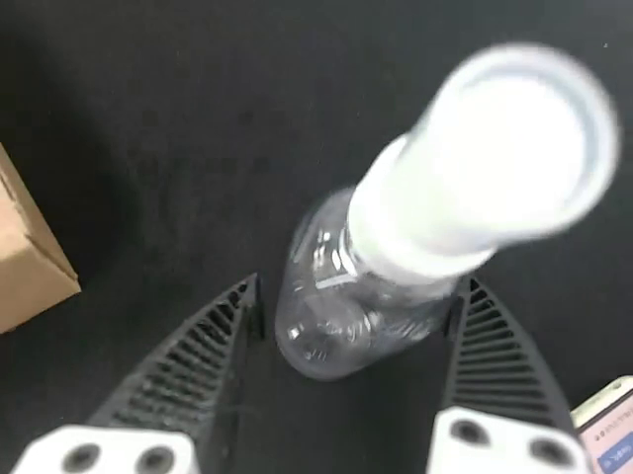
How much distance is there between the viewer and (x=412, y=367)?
184 mm

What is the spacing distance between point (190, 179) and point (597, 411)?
196mm

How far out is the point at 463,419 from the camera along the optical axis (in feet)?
0.259

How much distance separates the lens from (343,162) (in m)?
0.209

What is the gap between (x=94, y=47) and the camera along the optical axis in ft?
0.685

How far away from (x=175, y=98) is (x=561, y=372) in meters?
0.208

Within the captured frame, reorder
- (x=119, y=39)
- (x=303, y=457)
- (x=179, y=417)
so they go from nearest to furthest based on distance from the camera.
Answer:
(x=179, y=417)
(x=303, y=457)
(x=119, y=39)

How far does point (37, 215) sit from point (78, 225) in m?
0.023

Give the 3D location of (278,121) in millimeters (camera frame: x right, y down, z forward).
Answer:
(-15, -52, 210)

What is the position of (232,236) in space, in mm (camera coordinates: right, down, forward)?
(-33, 2, 189)

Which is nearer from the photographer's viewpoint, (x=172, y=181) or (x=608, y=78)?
(x=172, y=181)

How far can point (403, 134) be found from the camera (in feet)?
0.716

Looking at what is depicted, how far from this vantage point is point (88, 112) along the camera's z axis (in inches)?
7.77

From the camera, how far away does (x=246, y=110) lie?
0.689 ft

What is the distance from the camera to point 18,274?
0.137 metres

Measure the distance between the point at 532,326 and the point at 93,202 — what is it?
0.194 m

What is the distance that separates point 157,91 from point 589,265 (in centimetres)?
21.5

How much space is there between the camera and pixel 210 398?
0.297 ft

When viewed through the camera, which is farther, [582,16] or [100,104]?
[582,16]

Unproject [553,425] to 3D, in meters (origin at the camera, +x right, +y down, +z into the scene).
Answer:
(0.043, 0.034, 0.079)

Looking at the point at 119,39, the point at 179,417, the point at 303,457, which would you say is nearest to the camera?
the point at 179,417

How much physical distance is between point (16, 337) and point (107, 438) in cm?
11.2
